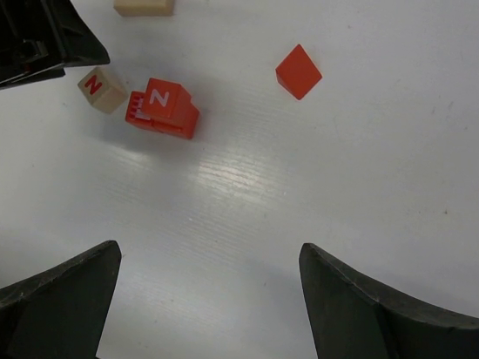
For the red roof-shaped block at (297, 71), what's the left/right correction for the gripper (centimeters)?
right by 7.1
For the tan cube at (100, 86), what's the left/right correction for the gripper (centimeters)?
left by 11.2
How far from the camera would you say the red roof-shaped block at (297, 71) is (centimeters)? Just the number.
29.7
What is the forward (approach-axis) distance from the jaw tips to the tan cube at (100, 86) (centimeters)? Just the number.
21.8
